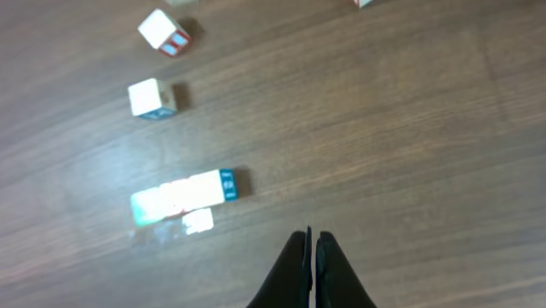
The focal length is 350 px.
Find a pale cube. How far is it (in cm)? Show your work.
Location: (161, 30)
Opposite edges: (152, 46), (176, 22)
Span in pixels = sqrt((176 - 152)^2 + (46 - 22)^2) = 34 px
True span ≈ 3.3 cm
Distance = focal length * true span / span in pixels = 350 * 3.3 / 34 = 34.0 cm
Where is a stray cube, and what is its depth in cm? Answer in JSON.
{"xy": [151, 95], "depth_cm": 32.8}
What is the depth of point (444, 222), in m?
0.296
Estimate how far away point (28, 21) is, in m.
0.404
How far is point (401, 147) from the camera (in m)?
0.310
